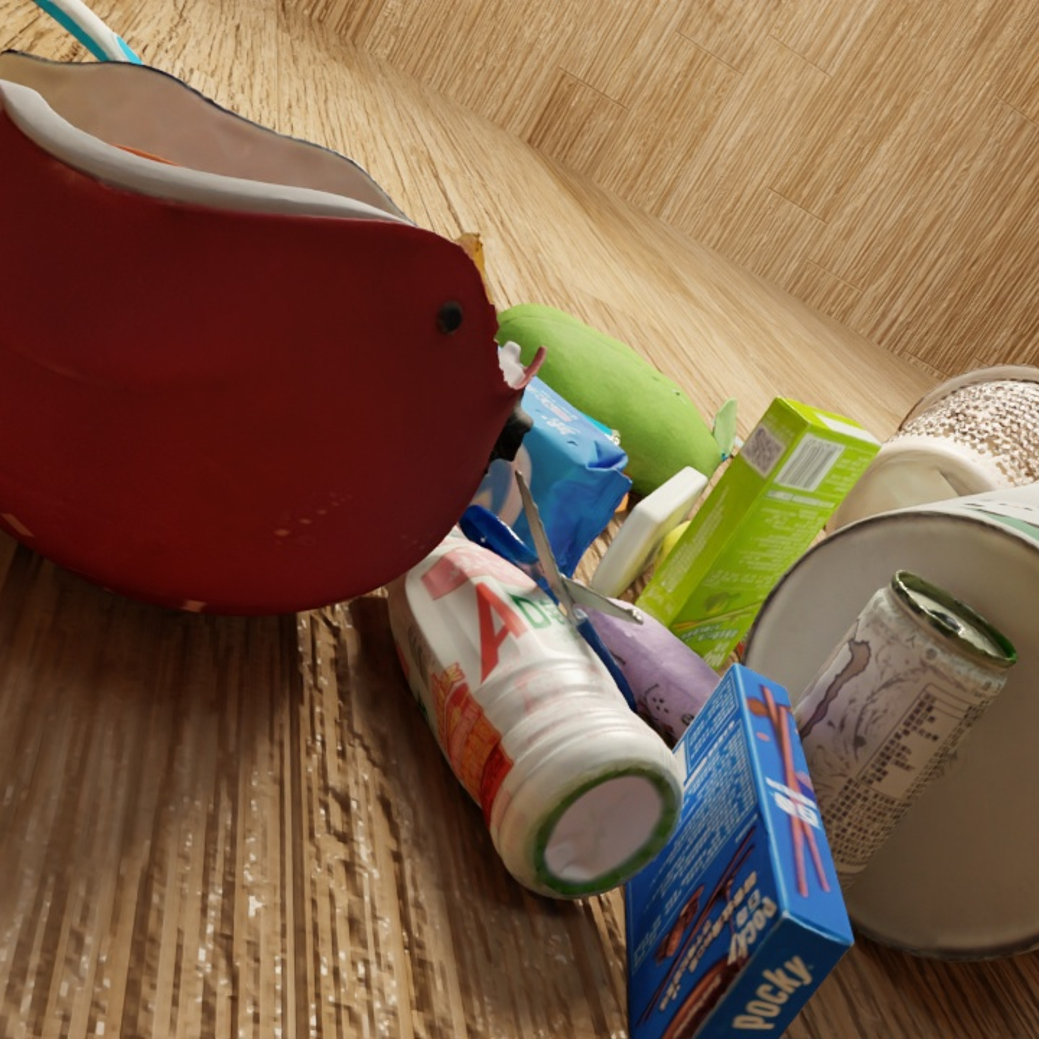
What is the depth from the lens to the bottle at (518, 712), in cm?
51.4
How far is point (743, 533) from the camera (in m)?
0.661
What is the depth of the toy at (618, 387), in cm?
89.4
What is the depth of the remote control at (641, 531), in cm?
78.4
